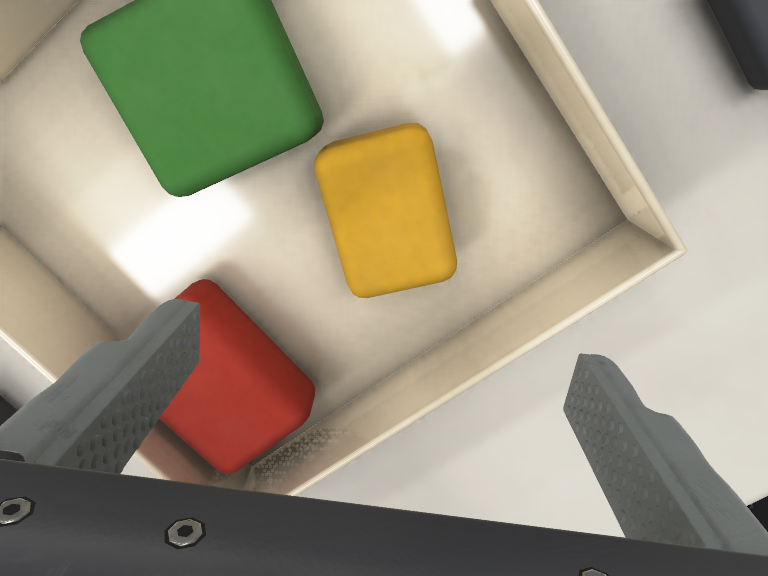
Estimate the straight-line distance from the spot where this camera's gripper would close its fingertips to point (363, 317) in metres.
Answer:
0.12

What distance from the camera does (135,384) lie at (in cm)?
12.0

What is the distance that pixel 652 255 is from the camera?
0.22 metres

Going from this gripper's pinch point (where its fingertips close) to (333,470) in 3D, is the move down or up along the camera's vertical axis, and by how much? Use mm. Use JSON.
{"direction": "down", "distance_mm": 64}

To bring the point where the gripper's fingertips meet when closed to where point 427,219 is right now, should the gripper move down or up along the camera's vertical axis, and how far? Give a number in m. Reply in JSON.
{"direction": "up", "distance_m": 0.049}

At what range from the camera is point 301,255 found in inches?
10.53

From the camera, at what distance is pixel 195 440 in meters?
0.27

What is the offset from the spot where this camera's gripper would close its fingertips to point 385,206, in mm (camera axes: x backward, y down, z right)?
(-60, -54, 0)

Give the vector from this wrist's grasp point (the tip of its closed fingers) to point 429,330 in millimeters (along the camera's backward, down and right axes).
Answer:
(-118, 1, 23)

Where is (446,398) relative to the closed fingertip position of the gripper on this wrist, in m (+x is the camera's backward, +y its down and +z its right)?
(-0.075, 0.028, 0.026)

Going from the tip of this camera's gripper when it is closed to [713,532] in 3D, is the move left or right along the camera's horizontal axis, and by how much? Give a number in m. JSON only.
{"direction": "right", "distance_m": 0.058}

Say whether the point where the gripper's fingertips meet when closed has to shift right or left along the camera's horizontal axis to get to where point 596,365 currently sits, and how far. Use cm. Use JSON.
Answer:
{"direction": "right", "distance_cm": 5.9}

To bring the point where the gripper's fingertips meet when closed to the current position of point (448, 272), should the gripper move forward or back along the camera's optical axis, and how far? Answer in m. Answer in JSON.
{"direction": "forward", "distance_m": 0.072}

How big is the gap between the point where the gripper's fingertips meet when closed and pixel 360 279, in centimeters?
7.7

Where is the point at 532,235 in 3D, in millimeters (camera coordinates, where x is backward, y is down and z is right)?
(-261, -25, 71)

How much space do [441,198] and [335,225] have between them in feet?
0.15

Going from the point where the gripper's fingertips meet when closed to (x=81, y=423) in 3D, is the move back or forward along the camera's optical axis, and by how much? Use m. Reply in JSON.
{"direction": "back", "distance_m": 0.061}

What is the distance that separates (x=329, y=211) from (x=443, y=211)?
1.87 inches

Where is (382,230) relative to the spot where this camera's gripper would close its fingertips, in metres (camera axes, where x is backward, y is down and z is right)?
(-0.064, -0.044, -0.001)

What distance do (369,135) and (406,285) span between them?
0.212ft
